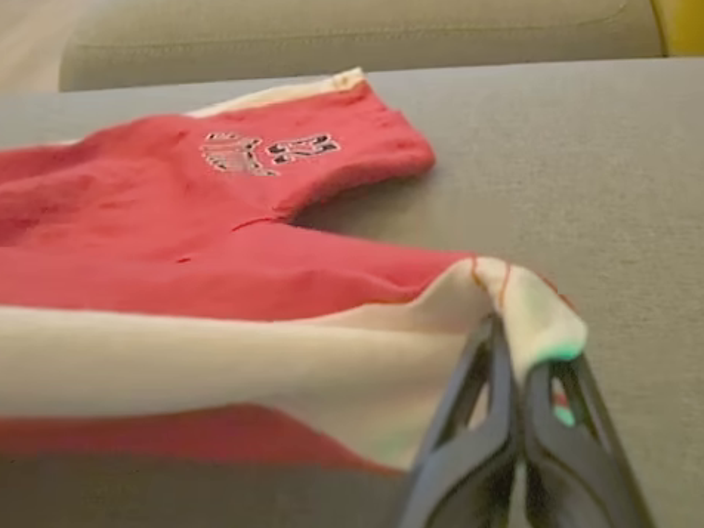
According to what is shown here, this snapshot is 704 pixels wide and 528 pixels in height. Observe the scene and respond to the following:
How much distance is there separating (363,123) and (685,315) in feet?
0.64

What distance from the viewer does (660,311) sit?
0.26 m

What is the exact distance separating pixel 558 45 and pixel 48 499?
522 mm

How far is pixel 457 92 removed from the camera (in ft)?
1.40

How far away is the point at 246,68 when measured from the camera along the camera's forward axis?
0.68 m

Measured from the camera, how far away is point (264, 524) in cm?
23.6

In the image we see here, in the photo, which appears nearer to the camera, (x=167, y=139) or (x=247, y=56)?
(x=167, y=139)

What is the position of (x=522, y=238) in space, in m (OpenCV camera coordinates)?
(0.072, -0.011, 0.305)

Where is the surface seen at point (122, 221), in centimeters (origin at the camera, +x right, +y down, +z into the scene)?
(-9.4, -1.8, 33.4)

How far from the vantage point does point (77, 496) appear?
0.851 ft

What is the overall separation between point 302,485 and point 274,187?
0.458ft

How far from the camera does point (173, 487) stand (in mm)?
254

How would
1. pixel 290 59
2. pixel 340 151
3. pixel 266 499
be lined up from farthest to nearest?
pixel 290 59 > pixel 340 151 > pixel 266 499

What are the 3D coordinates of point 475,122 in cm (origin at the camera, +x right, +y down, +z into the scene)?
(6.7, -7.8, 39.4)

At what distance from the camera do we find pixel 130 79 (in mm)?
704

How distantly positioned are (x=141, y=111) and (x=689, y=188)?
0.33 metres

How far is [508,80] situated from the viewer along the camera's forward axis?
433 millimetres

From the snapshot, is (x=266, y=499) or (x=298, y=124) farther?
(x=298, y=124)

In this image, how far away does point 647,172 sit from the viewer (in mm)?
330

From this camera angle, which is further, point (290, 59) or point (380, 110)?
point (290, 59)

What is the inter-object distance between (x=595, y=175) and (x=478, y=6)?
0.35m

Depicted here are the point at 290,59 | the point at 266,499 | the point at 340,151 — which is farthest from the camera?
the point at 290,59
